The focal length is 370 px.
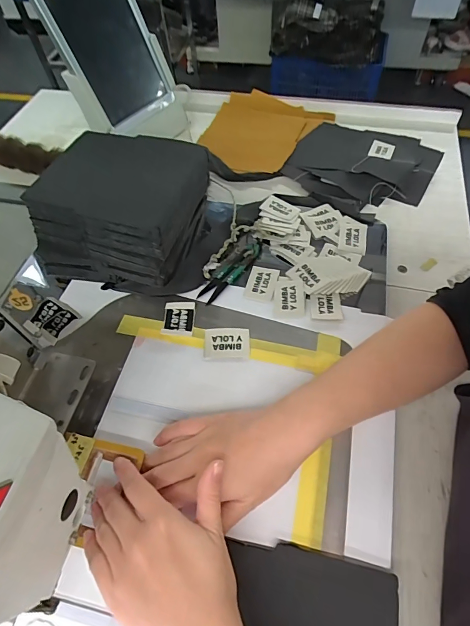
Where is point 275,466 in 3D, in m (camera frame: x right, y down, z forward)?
(0.033, 0.123, 0.298)

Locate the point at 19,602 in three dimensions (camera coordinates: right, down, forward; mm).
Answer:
(-115, 154, 197)

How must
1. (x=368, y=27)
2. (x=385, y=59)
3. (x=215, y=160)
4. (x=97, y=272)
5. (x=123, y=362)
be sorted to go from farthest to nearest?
1. (x=385, y=59)
2. (x=368, y=27)
3. (x=215, y=160)
4. (x=97, y=272)
5. (x=123, y=362)

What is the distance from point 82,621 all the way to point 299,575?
0.557ft

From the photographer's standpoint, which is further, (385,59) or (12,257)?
(385,59)

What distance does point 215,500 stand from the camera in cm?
27.6

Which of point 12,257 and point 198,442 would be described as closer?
point 198,442

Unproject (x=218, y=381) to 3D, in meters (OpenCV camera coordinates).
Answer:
(-0.017, 0.071, 0.387)

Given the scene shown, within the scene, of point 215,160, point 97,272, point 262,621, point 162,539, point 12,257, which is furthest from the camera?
point 215,160

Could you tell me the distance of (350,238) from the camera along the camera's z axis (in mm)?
480

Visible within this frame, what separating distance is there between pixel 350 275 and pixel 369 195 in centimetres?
17.7

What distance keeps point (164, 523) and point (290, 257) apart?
323 mm

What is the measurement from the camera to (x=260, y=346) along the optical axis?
0.40 meters

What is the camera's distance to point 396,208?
0.54 meters

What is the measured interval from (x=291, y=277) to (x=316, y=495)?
0.778 feet

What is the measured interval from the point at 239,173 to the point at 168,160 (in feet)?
0.54

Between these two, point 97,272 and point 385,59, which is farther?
point 385,59

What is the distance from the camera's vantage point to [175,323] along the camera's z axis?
0.42 m

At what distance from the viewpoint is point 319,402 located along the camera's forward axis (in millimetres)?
315

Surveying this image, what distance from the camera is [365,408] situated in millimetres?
317

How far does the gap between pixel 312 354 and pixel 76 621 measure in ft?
0.99

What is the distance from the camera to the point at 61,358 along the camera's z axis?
0.37m

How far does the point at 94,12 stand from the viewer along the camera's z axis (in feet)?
1.63
